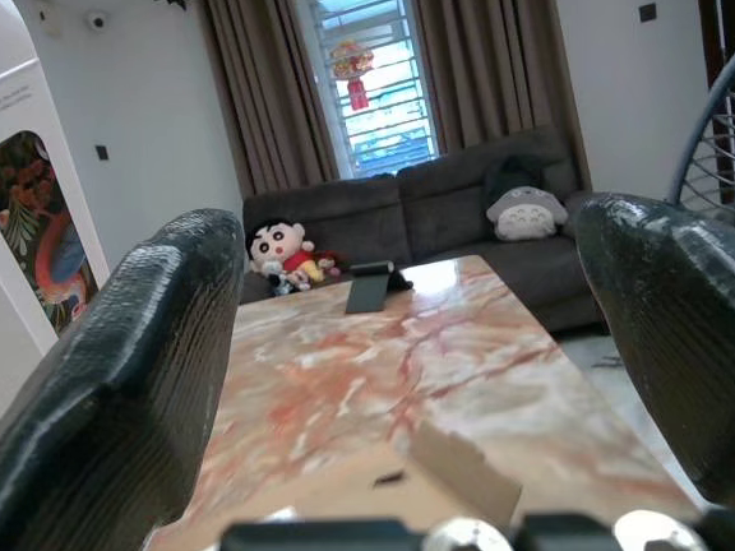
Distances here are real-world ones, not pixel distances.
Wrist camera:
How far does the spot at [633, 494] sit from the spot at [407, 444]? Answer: They're about 6.3 in apart.
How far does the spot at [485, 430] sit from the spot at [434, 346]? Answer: They're about 7.5 in apart.
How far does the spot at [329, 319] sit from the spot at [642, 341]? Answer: They're about 28.2 in apart.
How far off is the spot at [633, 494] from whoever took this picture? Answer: Depth: 11.7 in.
